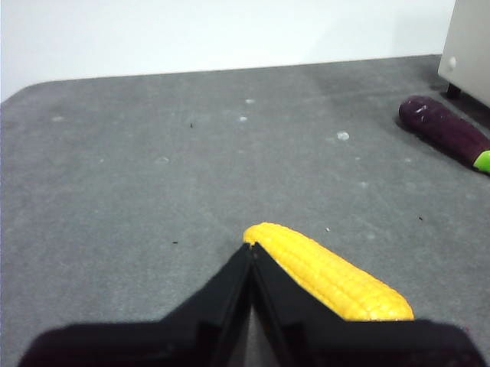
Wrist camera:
Prompt: How far forward of the tool tip is the yellow corn cob, along the tool axis?
Response: 6.0 cm

Prompt: For alignment with the yellow corn cob, how much vertical motion in the tool frame does the gripper need?
Response: 5.6 cm down

Prompt: If I wanted my jaws lined up with the yellow corn cob, how far would I slide sideways?
Response: 5.5 cm to the right

